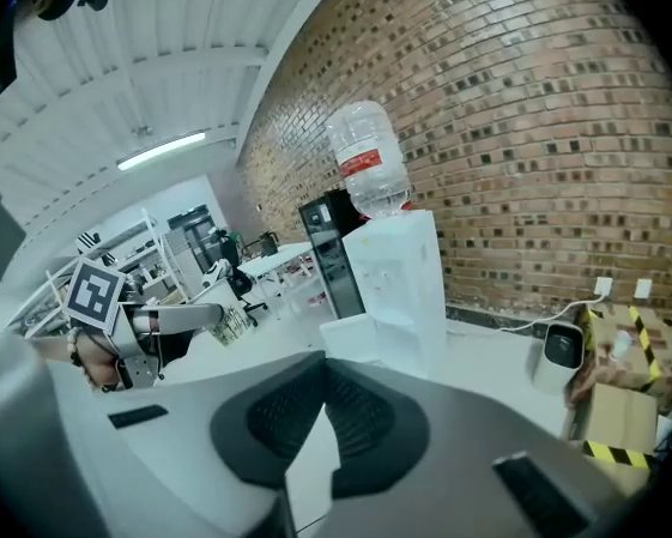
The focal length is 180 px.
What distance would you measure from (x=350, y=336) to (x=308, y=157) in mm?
1472

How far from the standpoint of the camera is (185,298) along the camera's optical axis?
2.010 meters

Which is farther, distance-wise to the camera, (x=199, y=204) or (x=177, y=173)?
(x=199, y=204)

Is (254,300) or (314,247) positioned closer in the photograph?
(314,247)

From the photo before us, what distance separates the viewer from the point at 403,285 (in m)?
0.643

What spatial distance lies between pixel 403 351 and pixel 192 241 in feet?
13.510

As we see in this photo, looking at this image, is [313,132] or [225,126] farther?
[225,126]

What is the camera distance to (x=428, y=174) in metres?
0.849

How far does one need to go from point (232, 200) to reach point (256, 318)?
9.685 ft

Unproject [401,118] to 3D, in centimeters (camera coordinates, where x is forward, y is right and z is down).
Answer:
(76.7, 36.3, -79.4)

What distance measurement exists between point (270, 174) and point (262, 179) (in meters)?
0.295

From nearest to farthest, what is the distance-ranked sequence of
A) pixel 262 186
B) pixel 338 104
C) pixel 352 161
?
pixel 352 161, pixel 338 104, pixel 262 186

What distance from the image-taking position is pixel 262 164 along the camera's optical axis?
2088 millimetres

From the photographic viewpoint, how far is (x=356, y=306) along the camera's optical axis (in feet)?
4.021

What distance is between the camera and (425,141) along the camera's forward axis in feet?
2.499

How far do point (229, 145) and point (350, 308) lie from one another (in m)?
3.350

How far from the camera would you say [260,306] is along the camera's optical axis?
7.229 feet

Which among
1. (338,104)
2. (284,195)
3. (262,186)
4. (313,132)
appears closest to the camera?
(338,104)

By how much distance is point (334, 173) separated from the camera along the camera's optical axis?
1321mm

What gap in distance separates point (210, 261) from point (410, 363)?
4013 mm

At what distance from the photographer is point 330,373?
0.097 metres

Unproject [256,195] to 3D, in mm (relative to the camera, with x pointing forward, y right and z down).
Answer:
(2742, -1321, -1238)

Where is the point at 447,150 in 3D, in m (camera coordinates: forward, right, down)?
(0.712, 0.548, -0.568)
